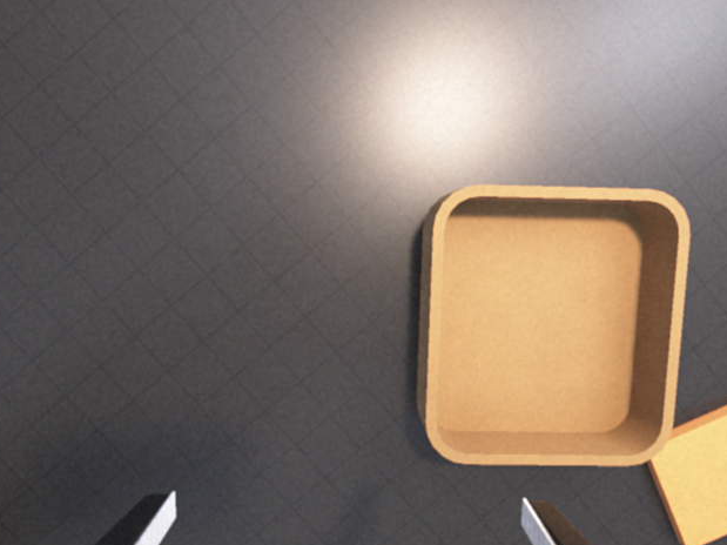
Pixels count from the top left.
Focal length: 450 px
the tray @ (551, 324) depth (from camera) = 244 mm
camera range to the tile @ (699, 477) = 251 mm
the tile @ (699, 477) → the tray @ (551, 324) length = 121 mm
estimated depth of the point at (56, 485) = 245 mm
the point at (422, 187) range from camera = 238 mm
